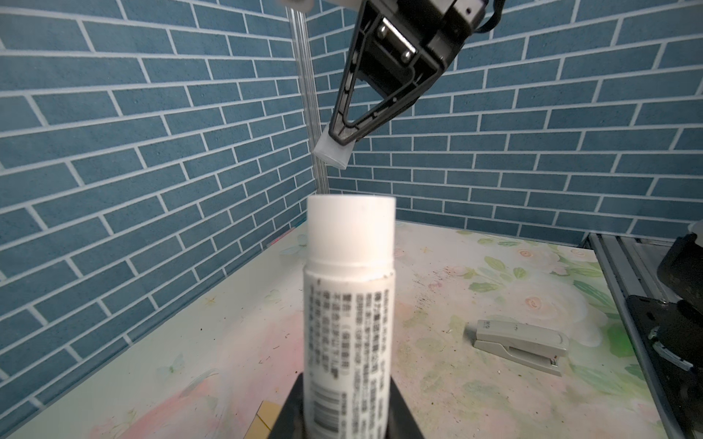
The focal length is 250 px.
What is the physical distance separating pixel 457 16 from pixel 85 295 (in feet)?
1.973

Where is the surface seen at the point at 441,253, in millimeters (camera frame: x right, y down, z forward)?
(229, 30, 565)

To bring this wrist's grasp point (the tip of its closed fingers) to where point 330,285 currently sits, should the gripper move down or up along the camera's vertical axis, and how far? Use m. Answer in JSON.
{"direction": "up", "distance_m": 0.041}

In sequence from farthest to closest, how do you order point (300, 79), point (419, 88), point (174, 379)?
point (300, 79) > point (174, 379) > point (419, 88)

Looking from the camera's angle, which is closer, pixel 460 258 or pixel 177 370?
pixel 177 370

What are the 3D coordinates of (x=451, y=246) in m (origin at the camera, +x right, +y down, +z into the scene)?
(0.260, 0.015, 0.583)

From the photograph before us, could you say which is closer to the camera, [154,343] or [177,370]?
[177,370]

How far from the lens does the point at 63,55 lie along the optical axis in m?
0.350

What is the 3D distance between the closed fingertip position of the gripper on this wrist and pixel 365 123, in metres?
0.158

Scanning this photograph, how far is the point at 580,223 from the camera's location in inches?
21.97

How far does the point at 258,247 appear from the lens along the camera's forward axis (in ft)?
2.312

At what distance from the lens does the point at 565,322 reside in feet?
1.254

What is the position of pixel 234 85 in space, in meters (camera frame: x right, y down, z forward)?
(-0.245, -0.330, 0.562)

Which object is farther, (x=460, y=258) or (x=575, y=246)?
(x=575, y=246)

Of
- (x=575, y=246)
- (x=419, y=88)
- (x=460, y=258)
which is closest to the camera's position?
(x=419, y=88)

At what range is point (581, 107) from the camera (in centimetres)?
47.4

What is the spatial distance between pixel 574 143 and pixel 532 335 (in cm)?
41.7

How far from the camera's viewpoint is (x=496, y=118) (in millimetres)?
548

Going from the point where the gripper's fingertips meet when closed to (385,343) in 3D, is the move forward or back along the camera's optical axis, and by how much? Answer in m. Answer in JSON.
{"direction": "back", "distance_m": 0.032}

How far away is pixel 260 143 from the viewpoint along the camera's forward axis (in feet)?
2.116

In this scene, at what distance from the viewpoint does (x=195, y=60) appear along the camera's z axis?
48.8 cm

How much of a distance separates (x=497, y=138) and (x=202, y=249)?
0.718 meters

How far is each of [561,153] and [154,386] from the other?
854 mm

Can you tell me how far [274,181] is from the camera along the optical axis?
710mm

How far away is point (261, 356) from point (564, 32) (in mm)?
745

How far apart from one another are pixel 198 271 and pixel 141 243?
5.10 inches

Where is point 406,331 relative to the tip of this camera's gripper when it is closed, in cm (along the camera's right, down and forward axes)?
(10.7, 9.0, 30.9)
